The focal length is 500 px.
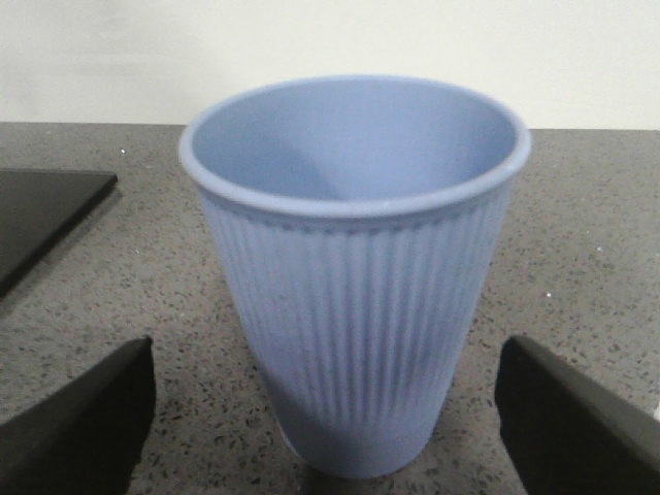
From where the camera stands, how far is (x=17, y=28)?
401 millimetres

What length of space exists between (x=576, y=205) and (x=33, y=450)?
0.298m

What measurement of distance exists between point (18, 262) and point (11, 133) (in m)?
0.224

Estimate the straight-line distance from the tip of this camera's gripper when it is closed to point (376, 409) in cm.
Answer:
2.5

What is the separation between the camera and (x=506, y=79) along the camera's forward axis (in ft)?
1.209

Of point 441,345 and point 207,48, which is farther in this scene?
point 207,48

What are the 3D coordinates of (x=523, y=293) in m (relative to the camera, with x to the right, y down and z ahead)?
(0.088, 0.026, 0.235)

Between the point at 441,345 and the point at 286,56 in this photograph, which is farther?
the point at 286,56

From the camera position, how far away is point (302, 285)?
10.6 centimetres

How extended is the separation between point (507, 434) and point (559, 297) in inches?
5.39

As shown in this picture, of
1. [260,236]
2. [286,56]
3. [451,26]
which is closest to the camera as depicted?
[260,236]

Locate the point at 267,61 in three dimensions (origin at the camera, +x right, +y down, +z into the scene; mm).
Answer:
(-52, -137, 395)

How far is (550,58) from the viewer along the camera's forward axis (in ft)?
1.167

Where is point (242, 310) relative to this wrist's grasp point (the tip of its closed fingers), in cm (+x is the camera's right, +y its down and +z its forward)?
(-2.4, -1.3, 1.4)

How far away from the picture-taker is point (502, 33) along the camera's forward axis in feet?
1.153

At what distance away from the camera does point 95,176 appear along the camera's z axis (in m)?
0.335

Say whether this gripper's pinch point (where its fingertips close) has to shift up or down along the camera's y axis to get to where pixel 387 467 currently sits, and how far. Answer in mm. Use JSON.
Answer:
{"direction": "down", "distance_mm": 40}

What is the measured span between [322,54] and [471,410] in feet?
0.959

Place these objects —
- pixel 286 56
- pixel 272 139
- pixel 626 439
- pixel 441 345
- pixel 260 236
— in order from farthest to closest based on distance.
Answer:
pixel 286 56
pixel 272 139
pixel 441 345
pixel 260 236
pixel 626 439

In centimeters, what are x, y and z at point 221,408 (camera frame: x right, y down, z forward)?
(-4.1, 6.3, 18.5)

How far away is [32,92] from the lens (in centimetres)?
42.9

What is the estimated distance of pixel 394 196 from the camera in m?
0.157

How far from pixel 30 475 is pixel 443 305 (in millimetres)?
82

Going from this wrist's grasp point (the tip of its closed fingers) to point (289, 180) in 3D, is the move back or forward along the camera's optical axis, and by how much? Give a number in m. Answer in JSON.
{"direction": "forward", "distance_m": 0.037}

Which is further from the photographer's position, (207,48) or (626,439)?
(207,48)

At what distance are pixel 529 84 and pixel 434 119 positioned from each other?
10.26 inches

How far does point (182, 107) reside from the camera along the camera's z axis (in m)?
0.422
